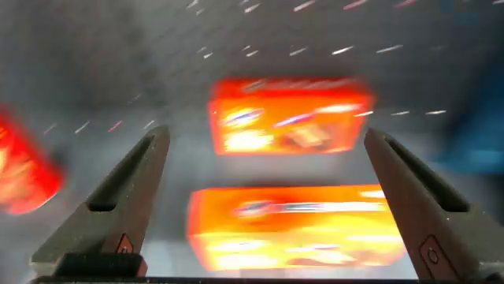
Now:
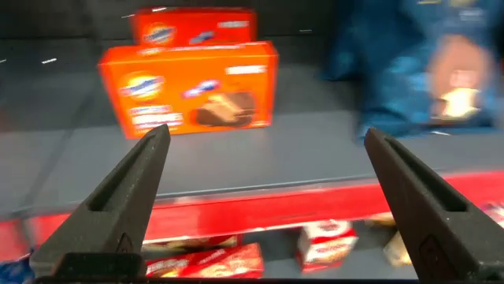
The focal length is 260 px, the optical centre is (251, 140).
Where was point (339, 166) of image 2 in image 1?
out of view
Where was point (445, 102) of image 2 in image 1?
out of view
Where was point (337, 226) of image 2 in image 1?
out of view
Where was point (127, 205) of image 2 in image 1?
on the gripper
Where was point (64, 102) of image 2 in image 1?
hidden
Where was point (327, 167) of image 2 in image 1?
out of view
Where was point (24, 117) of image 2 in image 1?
hidden
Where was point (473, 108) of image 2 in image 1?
out of view
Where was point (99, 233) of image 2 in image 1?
on the gripper
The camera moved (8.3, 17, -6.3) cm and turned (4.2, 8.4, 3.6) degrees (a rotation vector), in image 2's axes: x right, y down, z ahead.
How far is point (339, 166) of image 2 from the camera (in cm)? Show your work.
Same point in image 1: out of view, so can't triangulate
Estimated depth ≈ 30.8 cm
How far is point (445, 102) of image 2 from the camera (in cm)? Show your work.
Same point in image 1: out of view, so can't triangulate
Estimated depth ≈ 30.7 cm
